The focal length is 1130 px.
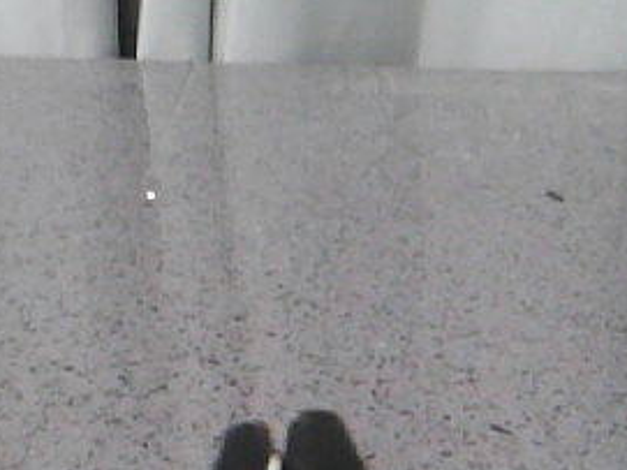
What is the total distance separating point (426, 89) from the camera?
593 mm

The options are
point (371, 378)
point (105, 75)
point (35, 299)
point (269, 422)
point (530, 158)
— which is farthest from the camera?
point (105, 75)

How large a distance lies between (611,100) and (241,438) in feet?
1.645

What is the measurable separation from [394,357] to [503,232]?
106mm

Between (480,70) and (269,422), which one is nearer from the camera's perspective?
(269,422)

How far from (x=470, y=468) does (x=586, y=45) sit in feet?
1.327

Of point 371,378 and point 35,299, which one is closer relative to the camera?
point 371,378

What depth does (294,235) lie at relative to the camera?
414 mm

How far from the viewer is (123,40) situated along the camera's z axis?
650 millimetres

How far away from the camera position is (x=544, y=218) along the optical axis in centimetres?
43.4

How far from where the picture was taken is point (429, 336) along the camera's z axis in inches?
13.60

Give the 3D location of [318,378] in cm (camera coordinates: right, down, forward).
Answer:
(0.1, 4.1, 32.3)

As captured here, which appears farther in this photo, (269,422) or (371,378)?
(371,378)

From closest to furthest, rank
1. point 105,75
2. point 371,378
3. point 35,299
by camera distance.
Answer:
1. point 371,378
2. point 35,299
3. point 105,75

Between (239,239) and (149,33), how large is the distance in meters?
0.258

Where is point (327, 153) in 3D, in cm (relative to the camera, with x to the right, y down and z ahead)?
(0.6, -3.6, 49.4)

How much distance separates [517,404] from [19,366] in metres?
0.140

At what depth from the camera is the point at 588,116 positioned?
1.811 feet

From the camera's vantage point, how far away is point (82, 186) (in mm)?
453

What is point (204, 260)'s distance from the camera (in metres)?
0.392

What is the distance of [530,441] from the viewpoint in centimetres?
29.6

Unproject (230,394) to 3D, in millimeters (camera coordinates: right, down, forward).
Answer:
(-23, 44, 312)

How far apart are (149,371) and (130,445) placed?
0.120ft
